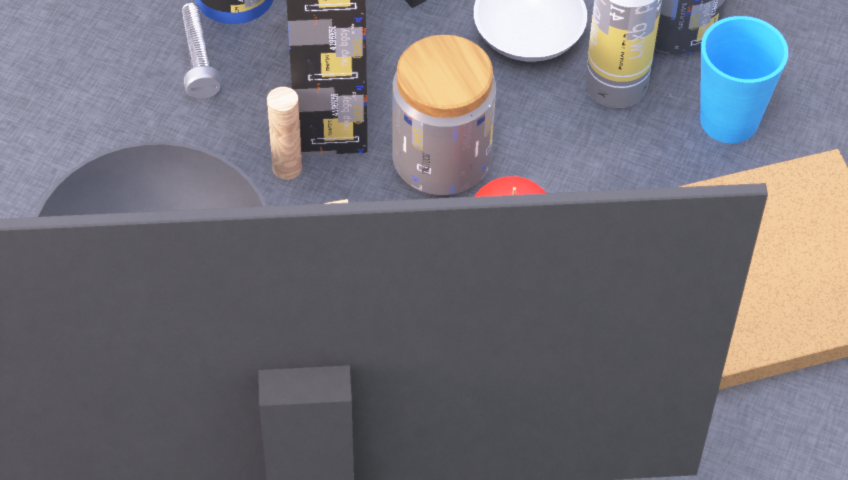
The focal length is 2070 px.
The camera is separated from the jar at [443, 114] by 5.2 feet.
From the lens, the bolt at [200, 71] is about 5.6 feet away.
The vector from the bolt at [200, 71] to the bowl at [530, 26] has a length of 0.9 feet.
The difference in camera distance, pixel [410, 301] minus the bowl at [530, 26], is -1.9 feet.
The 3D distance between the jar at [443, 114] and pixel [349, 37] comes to 0.3 feet.
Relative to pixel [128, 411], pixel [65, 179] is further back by 1.1 feet.
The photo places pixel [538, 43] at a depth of 5.8 feet.
